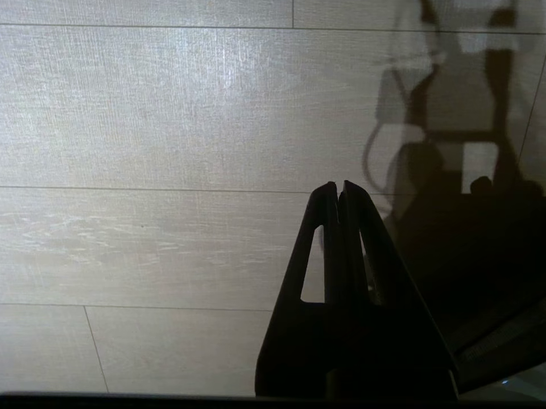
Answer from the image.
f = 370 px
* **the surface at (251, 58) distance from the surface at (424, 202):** 281 millimetres
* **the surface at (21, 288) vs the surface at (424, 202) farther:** The surface at (21, 288)
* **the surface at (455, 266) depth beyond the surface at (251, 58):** 77 millimetres
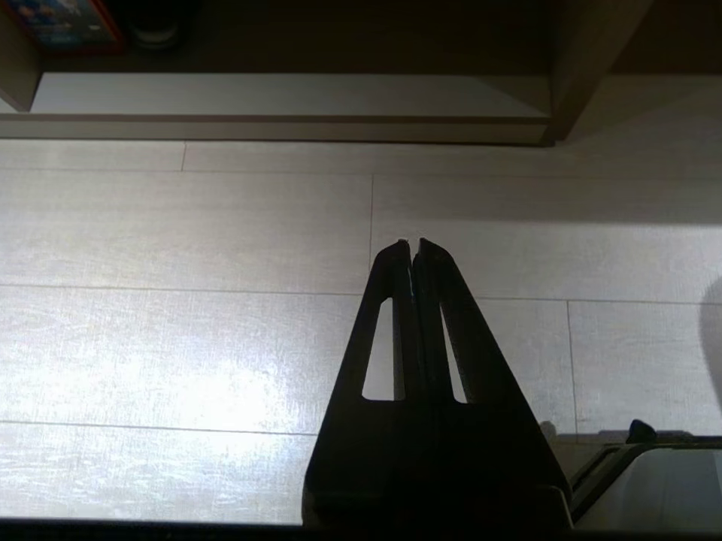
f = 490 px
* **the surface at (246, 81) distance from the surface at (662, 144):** 646 millimetres
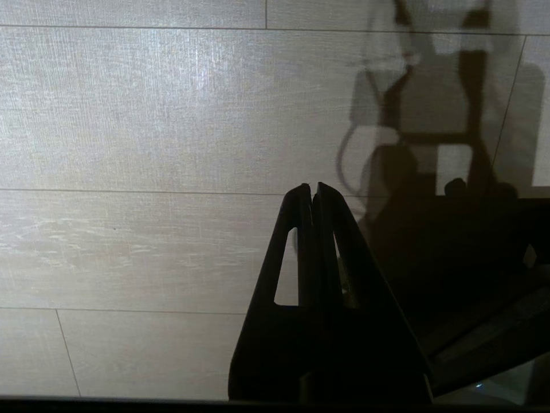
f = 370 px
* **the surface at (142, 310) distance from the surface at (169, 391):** 176 millimetres
